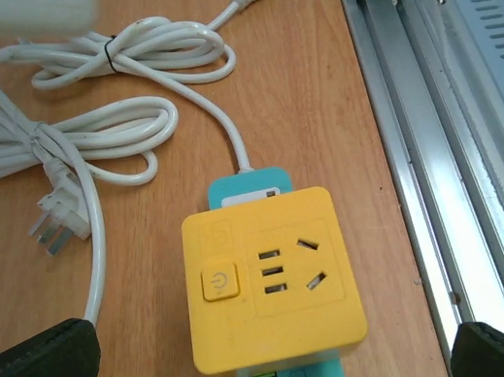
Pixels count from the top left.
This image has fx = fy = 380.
**Question:** Suppose each object is pasted where the other one was. Is the loose three-pin plug now to the right or left of the yellow socket cube at (271, 280)?
**Answer:** right

**Question:** If this photo is mirrored horizontally, which side of the loose three-pin plug will the yellow socket cube at (271, 280) be on, left or right?
**Answer:** left

